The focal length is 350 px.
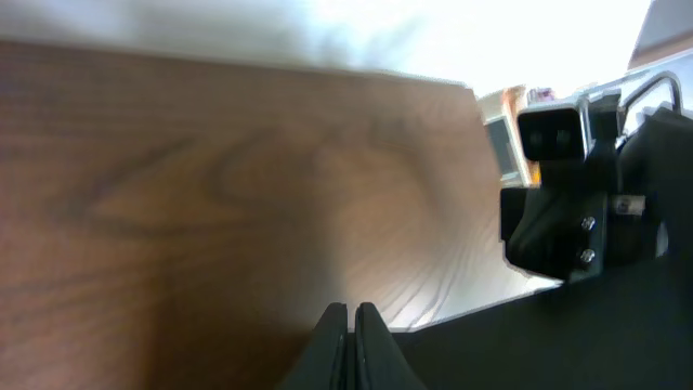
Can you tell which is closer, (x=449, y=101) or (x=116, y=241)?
(x=116, y=241)

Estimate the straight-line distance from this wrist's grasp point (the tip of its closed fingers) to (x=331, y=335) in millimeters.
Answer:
24

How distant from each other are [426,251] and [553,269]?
298 mm

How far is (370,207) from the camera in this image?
42.5 cm

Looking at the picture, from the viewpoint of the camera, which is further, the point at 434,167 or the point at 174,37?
the point at 434,167

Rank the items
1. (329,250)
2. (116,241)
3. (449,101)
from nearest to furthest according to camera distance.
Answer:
(116,241), (329,250), (449,101)

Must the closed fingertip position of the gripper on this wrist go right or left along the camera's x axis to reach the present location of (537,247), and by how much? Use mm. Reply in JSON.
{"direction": "right", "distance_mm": 110}

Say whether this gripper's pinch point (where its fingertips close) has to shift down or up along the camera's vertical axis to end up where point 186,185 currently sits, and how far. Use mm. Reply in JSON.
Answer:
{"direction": "up", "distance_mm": 41}

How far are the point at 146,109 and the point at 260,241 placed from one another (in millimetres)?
129

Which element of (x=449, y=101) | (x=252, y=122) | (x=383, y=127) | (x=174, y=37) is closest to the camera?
(x=174, y=37)

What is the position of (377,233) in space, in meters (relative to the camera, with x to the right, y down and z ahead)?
(0.032, 0.045, 0.424)

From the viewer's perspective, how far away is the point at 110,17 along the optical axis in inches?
9.34

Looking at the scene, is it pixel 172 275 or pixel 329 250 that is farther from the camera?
pixel 329 250

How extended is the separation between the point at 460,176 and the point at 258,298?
496mm

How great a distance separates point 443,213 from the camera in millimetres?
575

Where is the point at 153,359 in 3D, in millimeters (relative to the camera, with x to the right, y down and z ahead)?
(-122, 101, 215)

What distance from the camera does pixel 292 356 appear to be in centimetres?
29.3

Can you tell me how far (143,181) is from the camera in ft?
0.763

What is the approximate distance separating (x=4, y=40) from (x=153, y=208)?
0.389ft

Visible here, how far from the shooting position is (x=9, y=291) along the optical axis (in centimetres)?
17.4

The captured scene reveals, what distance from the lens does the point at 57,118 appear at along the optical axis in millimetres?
204

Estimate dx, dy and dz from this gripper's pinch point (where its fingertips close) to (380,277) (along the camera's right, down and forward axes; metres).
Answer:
(0.036, 0.061, 0.313)

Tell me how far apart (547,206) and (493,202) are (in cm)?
60.5

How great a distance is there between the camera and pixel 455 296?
54.7cm

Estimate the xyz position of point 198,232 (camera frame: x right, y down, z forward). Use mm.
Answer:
(-110, 26, 255)

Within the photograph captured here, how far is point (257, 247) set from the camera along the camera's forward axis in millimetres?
290

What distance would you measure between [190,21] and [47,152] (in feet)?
0.469
